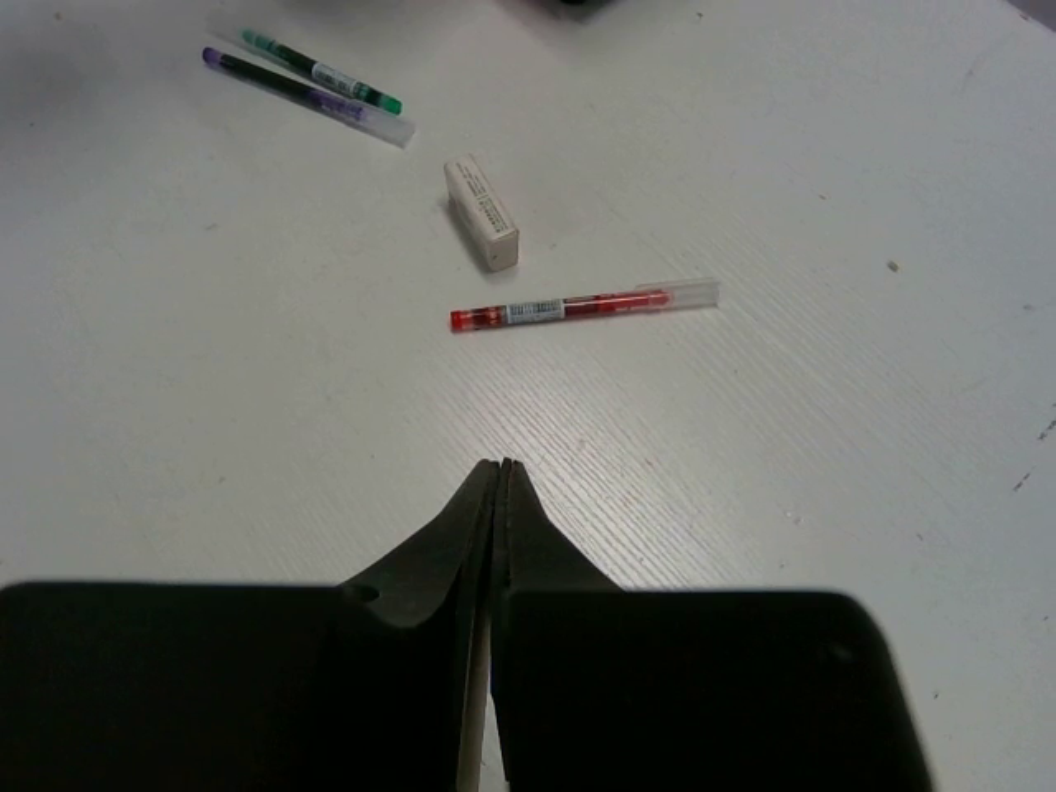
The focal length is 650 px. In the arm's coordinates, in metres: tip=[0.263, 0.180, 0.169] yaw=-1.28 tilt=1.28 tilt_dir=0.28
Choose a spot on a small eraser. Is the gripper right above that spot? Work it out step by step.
Small eraser: pixel (489, 223)
Where the gripper would land: (505, 573)
Error right in the picture ≈ -0.011 m
Error up in the picture ≈ 0.165 m
Picture right, in the arm's axes = (cos(yaw), sin(yaw)) = (cos(-1.28), sin(-1.28)) = (0.287, -0.958)
Picture up, in the arm's axes = (-sin(yaw), cos(yaw)) = (0.958, 0.287)
Move = error right * picture right + error up * picture up = -0.011 * (0.287, -0.958) + 0.165 * (0.958, 0.287) = (0.155, 0.058) m
Target = tip + move = (0.263, 0.180) + (0.155, 0.058) = (0.418, 0.238) m
Length of the move = sqrt(0.155^2 + 0.058^2) = 0.165 m
Lined up (within 0.02 m)? 0.165 >= 0.02, so no
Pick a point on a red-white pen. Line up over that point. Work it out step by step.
Red-white pen: pixel (698, 292)
Where the gripper would land: (505, 573)
Error right in the picture ≈ 0.098 m
Error up in the picture ≈ 0.144 m
Picture right, in the arm's axes = (cos(yaw), sin(yaw)) = (cos(-1.28), sin(-1.28)) = (0.287, -0.958)
Picture up, in the arm's axes = (-sin(yaw), cos(yaw)) = (0.958, 0.287)
Move = error right * picture right + error up * picture up = 0.098 * (0.287, -0.958) + 0.144 * (0.958, 0.287) = (0.166, -0.053) m
Target = tip + move = (0.263, 0.180) + (0.166, -0.053) = (0.429, 0.127) m
Length of the move = sqrt(0.166^2 + (-0.053)^2) = 0.174 m
Lined up before moving (within 0.02 m)? 0.174 >= 0.02, so no
